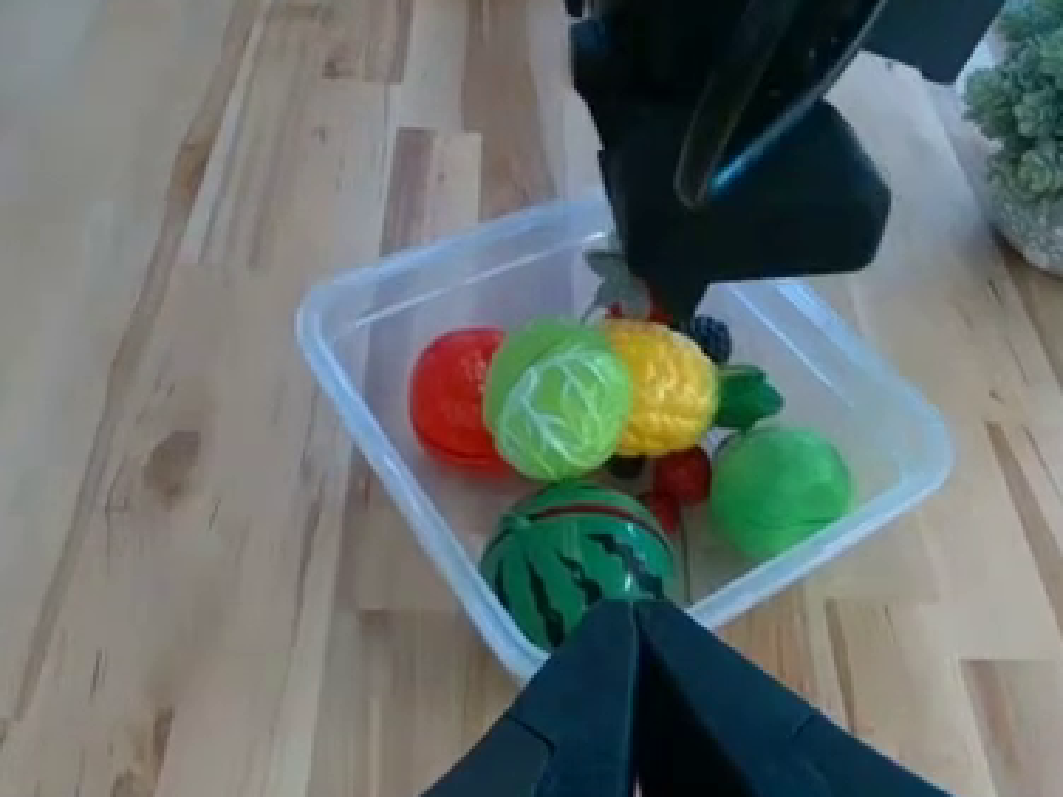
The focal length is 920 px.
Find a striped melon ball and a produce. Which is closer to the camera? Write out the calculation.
Striped melon ball: pixel (578, 552), depth ≈ 27.5 cm
Produce: pixel (778, 496), depth ≈ 32.3 cm
Depths: 27.5 < 32.3
Answer: striped melon ball
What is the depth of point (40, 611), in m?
0.317
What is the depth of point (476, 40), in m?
0.578
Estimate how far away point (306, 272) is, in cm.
43.3
